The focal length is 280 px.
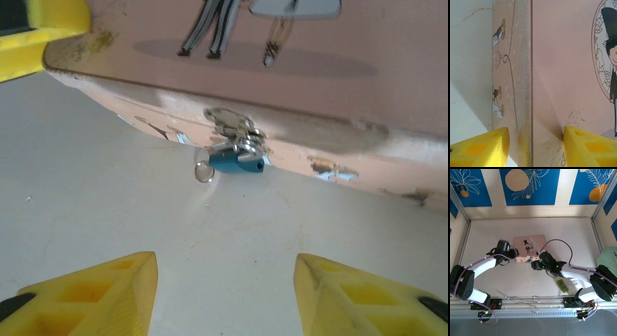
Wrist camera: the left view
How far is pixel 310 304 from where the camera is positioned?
79 mm

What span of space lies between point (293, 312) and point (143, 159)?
0.487ft

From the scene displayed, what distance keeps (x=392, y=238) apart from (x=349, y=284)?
3.71 inches

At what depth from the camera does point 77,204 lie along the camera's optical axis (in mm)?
226

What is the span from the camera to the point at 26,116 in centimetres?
28.3

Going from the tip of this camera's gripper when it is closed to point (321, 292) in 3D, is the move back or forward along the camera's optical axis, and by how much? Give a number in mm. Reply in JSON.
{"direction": "back", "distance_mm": 23}

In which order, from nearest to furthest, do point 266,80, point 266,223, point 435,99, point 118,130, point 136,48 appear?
point 435,99 < point 266,80 < point 136,48 < point 266,223 < point 118,130

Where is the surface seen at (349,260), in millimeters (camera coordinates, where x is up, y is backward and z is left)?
(-50, -149, -69)

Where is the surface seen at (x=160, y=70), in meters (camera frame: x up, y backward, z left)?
(0.043, -0.120, 0.027)

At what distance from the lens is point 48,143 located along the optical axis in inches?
10.22

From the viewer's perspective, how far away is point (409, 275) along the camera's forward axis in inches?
5.44

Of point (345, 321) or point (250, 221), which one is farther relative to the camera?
point (250, 221)

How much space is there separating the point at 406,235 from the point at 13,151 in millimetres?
338

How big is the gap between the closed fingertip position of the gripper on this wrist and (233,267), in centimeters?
8.0

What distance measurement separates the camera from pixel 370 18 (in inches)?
3.68

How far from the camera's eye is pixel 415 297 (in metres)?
0.06

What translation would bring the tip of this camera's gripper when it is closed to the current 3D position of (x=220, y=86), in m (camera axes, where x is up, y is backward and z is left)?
(0.066, -0.013, 0.002)

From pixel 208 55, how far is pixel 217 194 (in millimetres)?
97

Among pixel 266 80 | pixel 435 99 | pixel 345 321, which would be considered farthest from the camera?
pixel 266 80

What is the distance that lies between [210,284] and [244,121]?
0.362 ft

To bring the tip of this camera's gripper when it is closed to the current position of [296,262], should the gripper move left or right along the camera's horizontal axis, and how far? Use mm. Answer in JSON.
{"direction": "right", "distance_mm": 23}

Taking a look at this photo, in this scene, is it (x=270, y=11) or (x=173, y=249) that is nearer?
(x=270, y=11)

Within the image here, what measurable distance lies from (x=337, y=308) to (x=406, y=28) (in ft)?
0.29

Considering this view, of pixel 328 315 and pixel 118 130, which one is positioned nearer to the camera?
pixel 328 315

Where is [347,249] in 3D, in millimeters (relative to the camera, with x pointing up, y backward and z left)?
(-45, -151, -69)

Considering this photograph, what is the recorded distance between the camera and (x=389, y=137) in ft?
0.27

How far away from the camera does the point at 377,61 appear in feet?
0.29
